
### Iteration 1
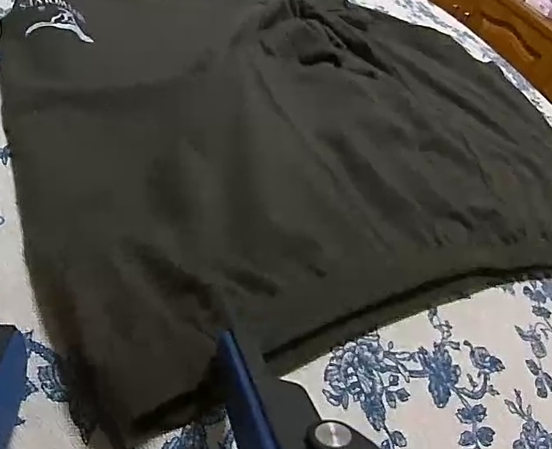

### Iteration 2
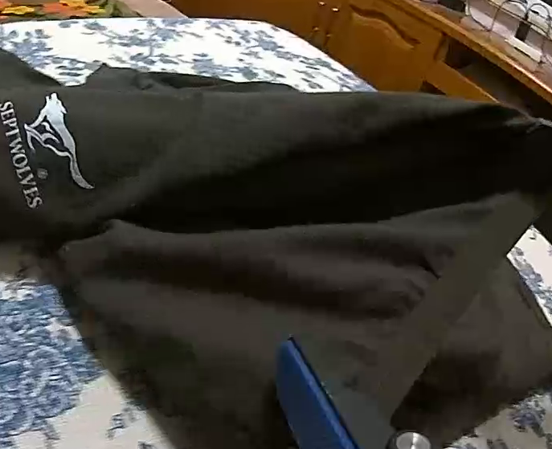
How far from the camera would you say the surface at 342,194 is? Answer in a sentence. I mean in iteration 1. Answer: The distance from the camera to the surface at 342,194 is 20.1 cm.

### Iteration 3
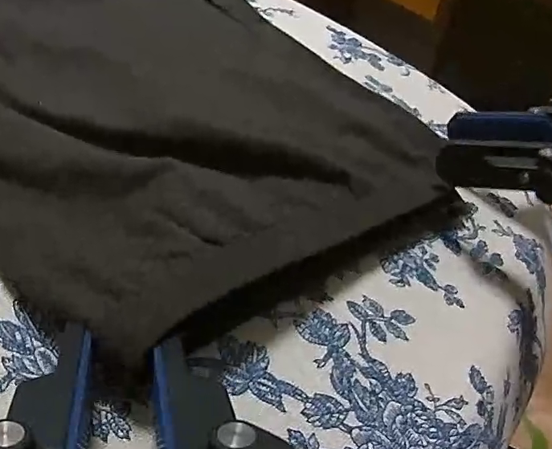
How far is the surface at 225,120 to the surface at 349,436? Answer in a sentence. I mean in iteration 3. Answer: A string stretched from the surface at 225,120 to the surface at 349,436 would measure 12.0 cm.
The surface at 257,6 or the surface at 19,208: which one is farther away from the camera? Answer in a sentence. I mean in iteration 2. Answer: Of the surface at 257,6 and the surface at 19,208, the one farther from the camera is the surface at 257,6.

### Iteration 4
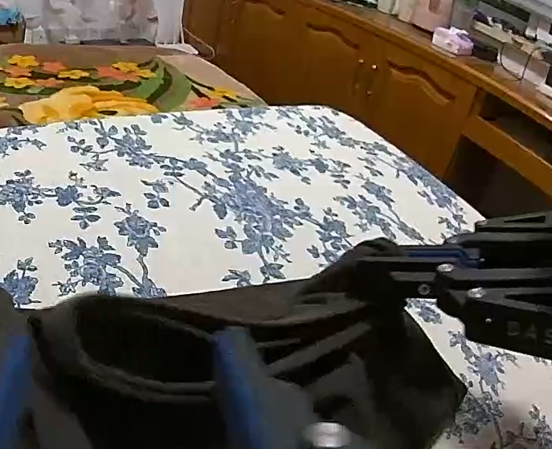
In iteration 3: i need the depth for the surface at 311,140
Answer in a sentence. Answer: From the lens, the surface at 311,140 is about 20.1 cm away.

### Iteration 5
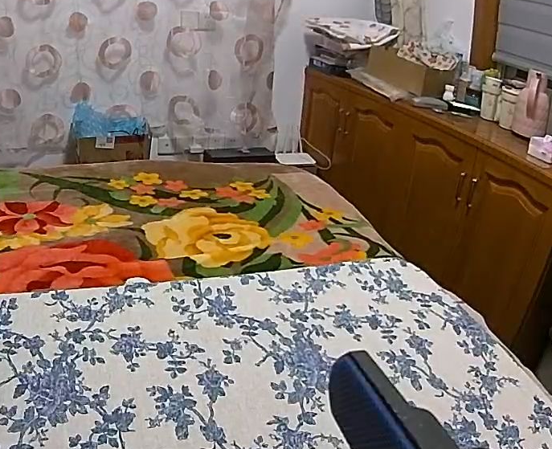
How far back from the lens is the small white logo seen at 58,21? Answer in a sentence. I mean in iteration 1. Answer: The distance from the camera to the small white logo seen at 58,21 is 20.9 cm.
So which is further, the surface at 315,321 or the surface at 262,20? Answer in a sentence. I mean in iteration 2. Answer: Comparing the surface at 262,20 and the surface at 315,321, the more distant object is the surface at 262,20.
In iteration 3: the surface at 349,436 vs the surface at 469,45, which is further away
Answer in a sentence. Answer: Of the surface at 349,436 and the surface at 469,45, the one farther from the camera is the surface at 469,45.
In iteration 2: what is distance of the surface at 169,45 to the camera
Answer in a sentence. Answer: The estimated depth of the surface at 169,45 from the camera is 37.3 cm.
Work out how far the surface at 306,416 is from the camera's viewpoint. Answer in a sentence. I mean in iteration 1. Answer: From the lens, the surface at 306,416 is about 8.8 cm away.
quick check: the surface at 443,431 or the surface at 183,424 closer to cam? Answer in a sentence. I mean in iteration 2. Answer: Comparing how far the surface at 443,431 and the surface at 183,424 are from the camera, the nearer is the surface at 183,424.
